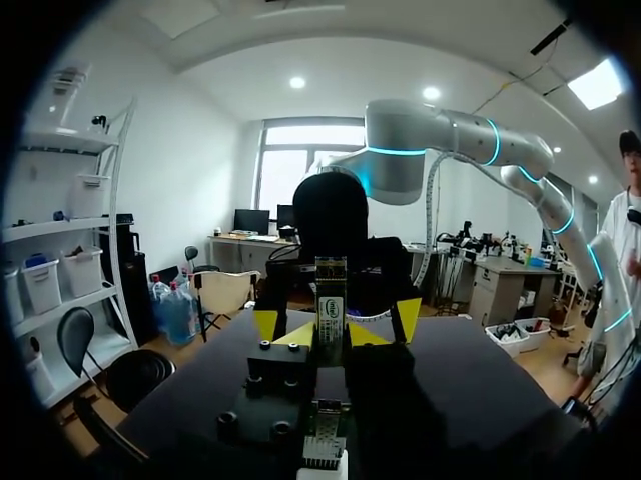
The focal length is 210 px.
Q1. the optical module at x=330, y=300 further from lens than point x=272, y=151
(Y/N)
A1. N

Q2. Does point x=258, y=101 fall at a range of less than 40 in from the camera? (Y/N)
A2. N

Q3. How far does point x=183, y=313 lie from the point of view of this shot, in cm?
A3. Approx. 127.6 cm

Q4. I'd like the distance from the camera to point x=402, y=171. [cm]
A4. Approx. 28.2 cm

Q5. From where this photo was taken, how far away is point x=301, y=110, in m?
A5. Approx. 2.575 m

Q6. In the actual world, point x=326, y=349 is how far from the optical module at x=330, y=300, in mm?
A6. Approx. 29 mm

